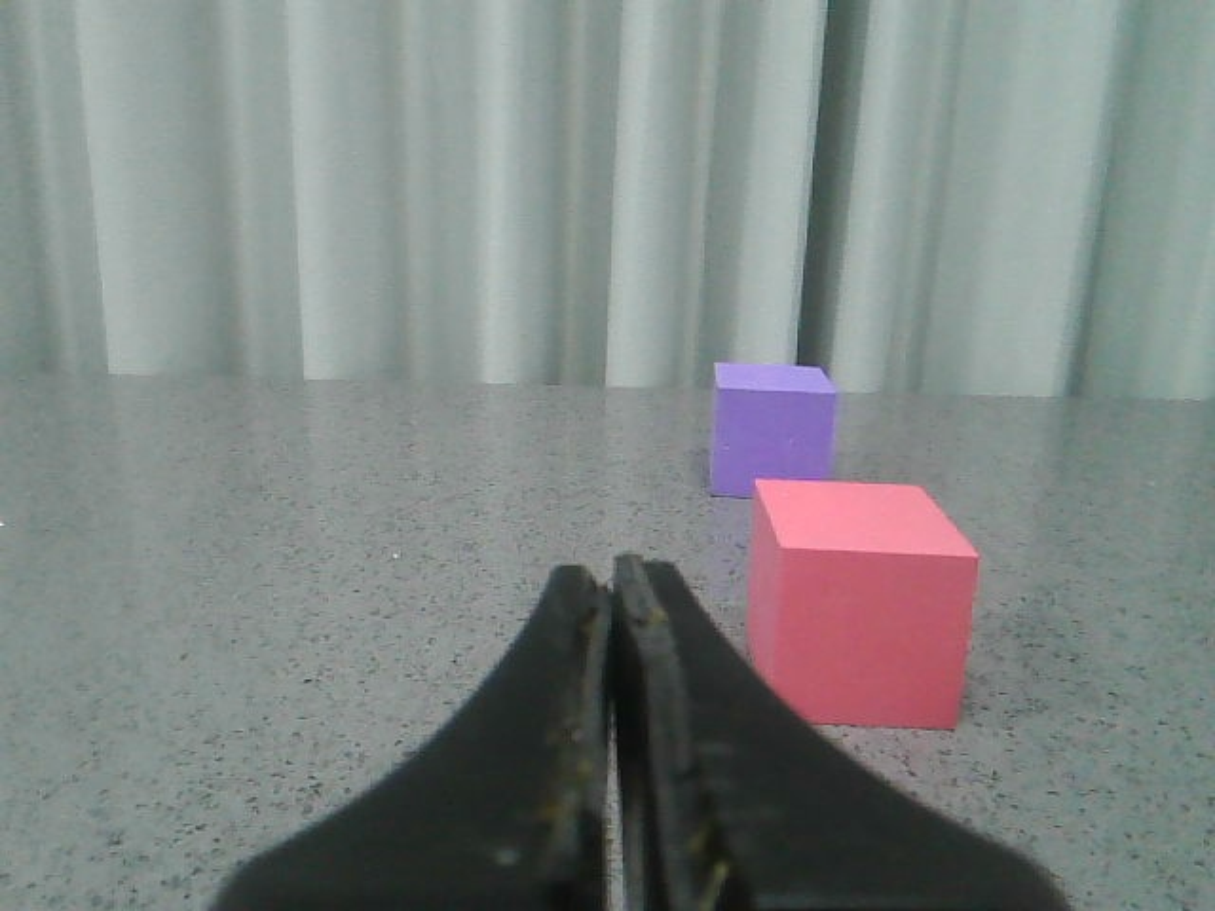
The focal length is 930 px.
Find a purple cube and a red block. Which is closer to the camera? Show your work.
Purple cube: pixel (773, 409), depth ~ 47.7 cm
Red block: pixel (862, 570), depth ~ 28.3 cm
Depths: 28.3 < 47.7
Closer: red block
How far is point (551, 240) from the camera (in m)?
0.707
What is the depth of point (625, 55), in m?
0.662
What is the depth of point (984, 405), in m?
0.695
